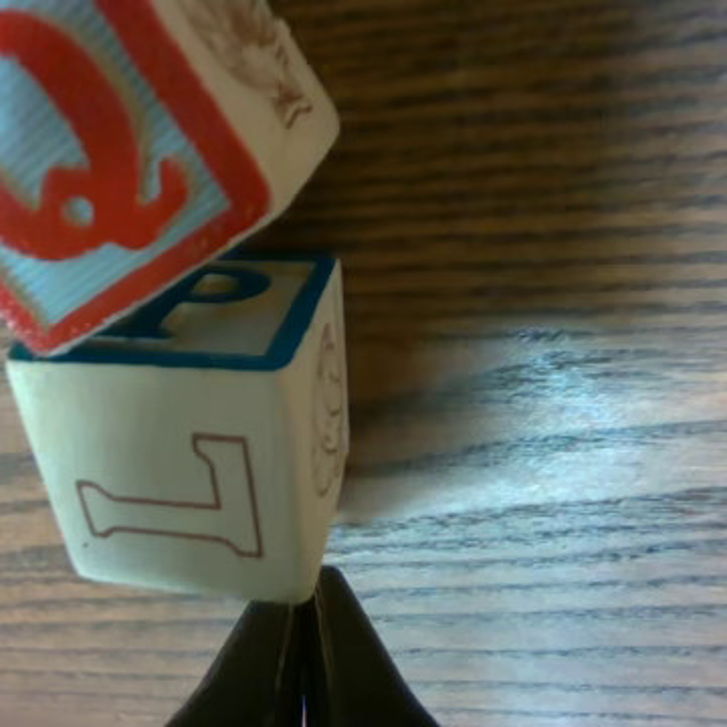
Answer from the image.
Sorting detections by x descending, would the numbered block near (182, 414) come before or after an object sitting exactly at the image centre? Answer: After
From the point of view of a person staring straight into this camera, is the numbered block near (182, 414) toward their left or right? Answer: Right
After flipping this image so left swaps with right, is the top block near (93, 134) on the right or left? Answer: Right
Tearing strips off a print of this image starting at its bottom, which of the top block near (93, 134) or the numbered block near (182, 414) is torn away first? Answer: The numbered block
